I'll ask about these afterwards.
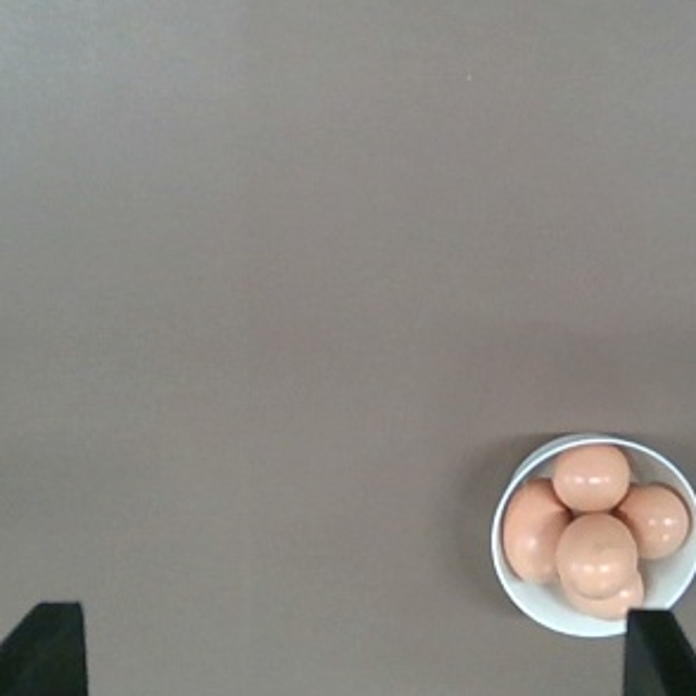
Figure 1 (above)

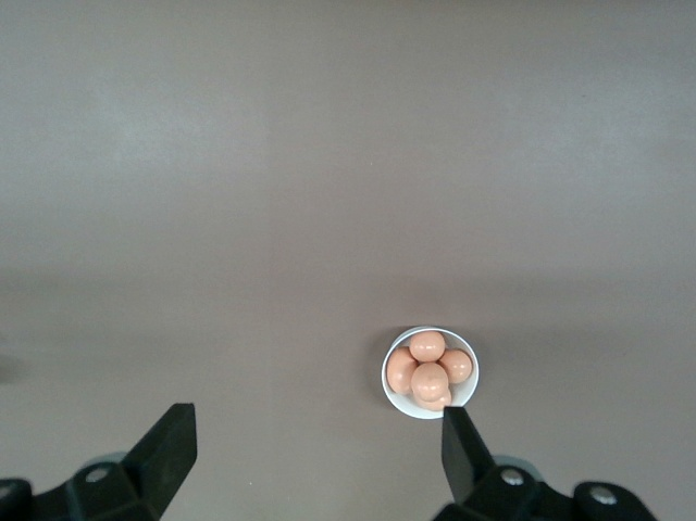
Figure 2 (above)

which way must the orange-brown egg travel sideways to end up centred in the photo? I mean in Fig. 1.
left
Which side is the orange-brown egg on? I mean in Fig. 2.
right
